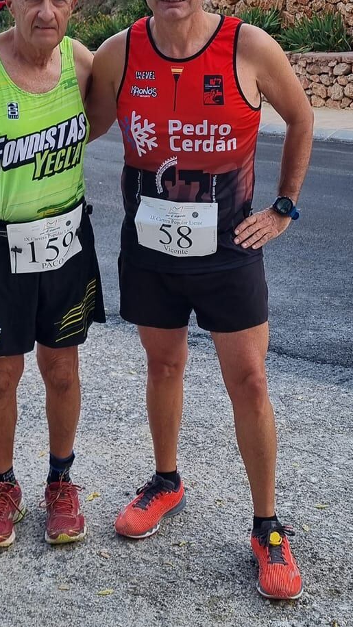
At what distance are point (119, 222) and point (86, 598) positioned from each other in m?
4.77

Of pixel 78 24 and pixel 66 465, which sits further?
pixel 78 24

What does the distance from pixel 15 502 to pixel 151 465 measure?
0.65 meters

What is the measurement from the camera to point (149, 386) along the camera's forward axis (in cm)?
331

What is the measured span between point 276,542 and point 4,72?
1700 mm

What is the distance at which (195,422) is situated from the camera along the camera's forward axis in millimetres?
4120

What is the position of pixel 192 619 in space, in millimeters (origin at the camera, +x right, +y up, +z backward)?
(42, -882, -2879)

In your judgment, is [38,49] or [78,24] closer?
[38,49]

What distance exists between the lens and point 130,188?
3016 mm

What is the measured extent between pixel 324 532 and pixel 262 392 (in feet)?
2.00

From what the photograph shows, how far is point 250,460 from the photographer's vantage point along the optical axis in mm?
3105

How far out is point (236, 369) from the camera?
3.01m

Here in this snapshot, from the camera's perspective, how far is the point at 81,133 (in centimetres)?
299

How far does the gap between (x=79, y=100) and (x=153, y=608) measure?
5.15ft

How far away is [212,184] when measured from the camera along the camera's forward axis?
114 inches

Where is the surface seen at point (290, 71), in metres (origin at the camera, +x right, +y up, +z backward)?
(0.36, 0.77, -2.91)

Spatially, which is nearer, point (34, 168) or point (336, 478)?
point (34, 168)

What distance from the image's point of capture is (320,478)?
3.66m

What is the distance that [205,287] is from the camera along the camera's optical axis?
2973 millimetres

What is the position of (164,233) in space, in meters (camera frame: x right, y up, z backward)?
(-0.04, 0.25, -2.93)

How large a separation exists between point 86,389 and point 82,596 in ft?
4.96

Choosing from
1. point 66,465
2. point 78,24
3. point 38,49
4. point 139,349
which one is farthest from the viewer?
point 78,24

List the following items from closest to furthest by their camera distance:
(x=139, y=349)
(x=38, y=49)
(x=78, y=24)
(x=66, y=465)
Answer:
(x=38, y=49) → (x=66, y=465) → (x=139, y=349) → (x=78, y=24)
